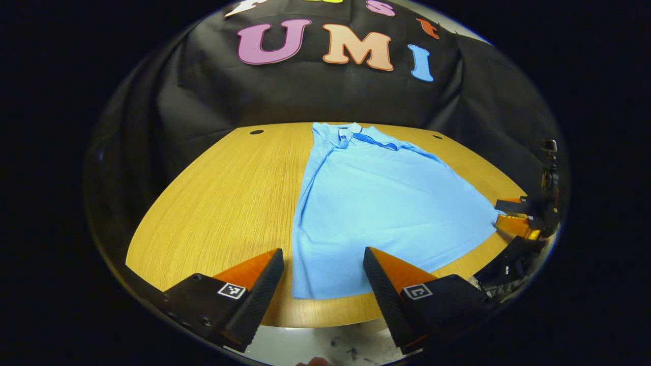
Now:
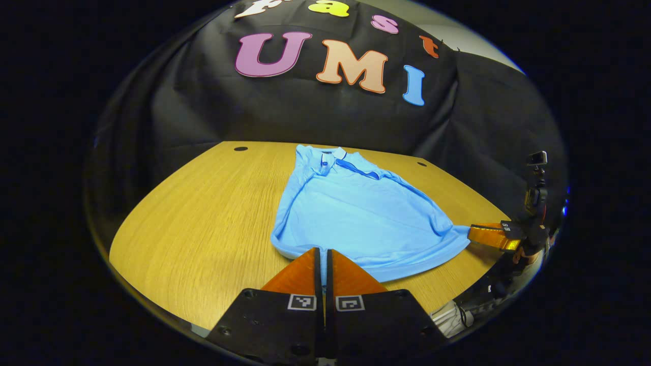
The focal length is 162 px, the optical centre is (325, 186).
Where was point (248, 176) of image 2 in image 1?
[269, 155]
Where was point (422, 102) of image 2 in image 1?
[431, 78]
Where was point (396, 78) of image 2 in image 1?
[402, 56]
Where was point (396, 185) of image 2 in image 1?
[416, 154]
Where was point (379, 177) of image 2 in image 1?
[398, 148]
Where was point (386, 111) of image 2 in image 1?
[397, 87]
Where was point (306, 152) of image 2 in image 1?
[322, 128]
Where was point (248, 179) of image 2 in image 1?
[269, 158]
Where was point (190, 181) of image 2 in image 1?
[210, 167]
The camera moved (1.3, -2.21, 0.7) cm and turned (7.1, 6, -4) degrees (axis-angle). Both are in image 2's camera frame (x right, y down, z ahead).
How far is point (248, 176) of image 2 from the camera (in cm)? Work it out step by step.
In image 1: (269, 155)
Lens distortion: small
With the camera's turn undone = (269, 155) rotated by (-7.1, -6, 4) degrees = (252, 170)
Parallax in y = 170 - 176 = -6 px, too small to triangulate
Depth ≈ 35.5 cm
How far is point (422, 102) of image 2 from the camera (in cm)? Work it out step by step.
In image 1: (431, 78)
Lens distortion: too large to triangulate
Depth ≈ 65.6 cm
